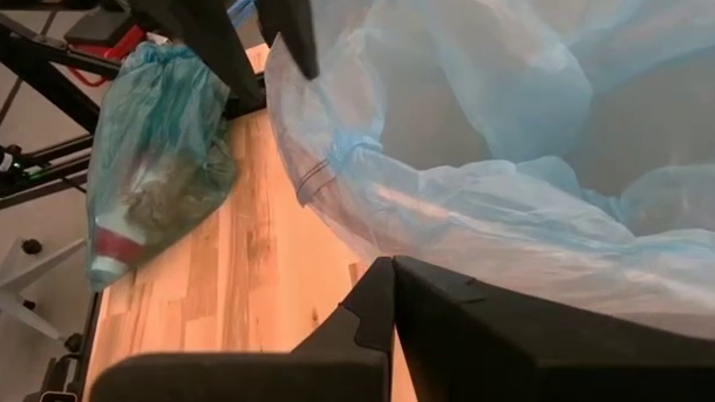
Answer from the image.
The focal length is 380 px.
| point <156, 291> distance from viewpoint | 0.516 m |
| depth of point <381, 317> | 0.071 m |
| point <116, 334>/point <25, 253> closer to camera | point <116, 334> |
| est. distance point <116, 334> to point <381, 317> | 0.559 m |
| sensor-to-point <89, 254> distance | 0.505 m |
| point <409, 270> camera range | 0.089 m |
